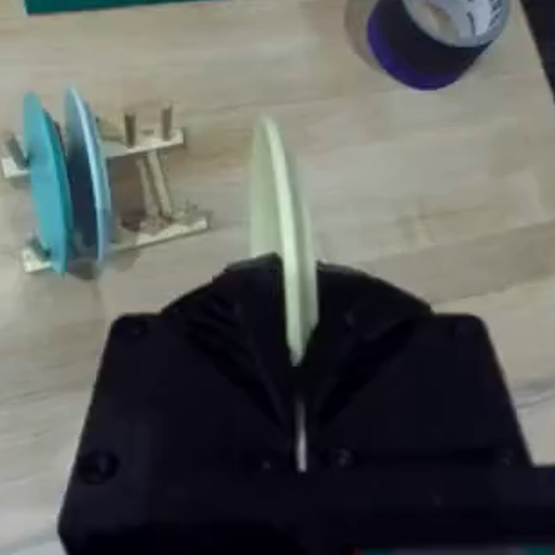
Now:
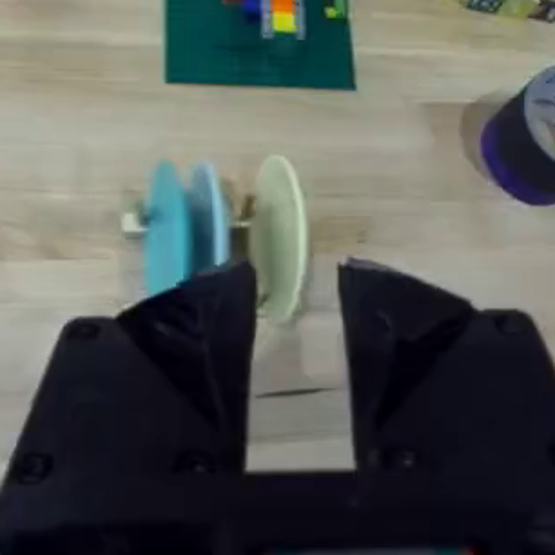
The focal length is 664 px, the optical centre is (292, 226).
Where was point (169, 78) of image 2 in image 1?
[31, 10]
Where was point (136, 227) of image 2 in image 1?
[19, 170]
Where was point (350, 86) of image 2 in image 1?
out of view
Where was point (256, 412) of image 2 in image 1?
hidden
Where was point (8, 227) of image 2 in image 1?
out of view
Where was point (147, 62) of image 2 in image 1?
out of view
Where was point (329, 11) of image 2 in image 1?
out of view
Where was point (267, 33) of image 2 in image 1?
out of view
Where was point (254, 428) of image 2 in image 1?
hidden
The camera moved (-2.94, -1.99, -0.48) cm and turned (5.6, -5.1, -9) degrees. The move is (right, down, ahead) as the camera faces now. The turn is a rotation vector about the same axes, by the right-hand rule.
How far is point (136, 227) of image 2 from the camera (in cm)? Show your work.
Match in image 1: (19, 170)
Lens distortion: small
Without the rotation = (19, 170) rotated by (-5.6, 5.1, 9) degrees = (94, 200)
Shift in x = 94 - 136 = -42 px
Pixels from centre = 94 - 292 = -198 px
Depth = (focal length × move right - pixels from centre × move ahead) / shift = (664 × (-2.94) - (-198) × (-0.48)) / (-42) = (-1952.16 - 95.04) / (-42) = -2047.2 / (-42) = 48.7 cm
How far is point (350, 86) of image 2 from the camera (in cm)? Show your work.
Match in image 1: out of view, so can't triangulate
Depth by eye ≈ 57.0 cm
